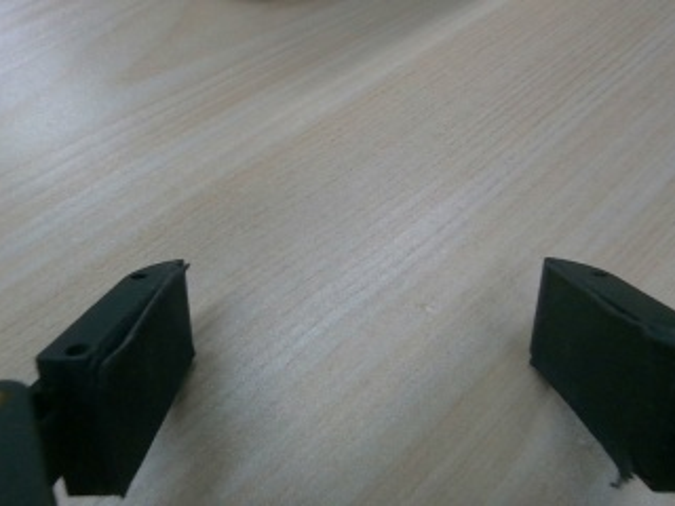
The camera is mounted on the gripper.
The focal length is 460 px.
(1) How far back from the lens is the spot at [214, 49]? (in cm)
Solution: 15 centimetres, roughly.
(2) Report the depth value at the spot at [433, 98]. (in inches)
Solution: About 6 inches from the camera.
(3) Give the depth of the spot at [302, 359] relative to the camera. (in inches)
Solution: 4 inches, roughly.
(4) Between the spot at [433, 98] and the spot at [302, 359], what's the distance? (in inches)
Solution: 4 inches or so.
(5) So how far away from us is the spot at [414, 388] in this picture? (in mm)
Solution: Approximately 101 millimetres.
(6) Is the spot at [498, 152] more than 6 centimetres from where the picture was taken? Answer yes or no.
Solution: Yes
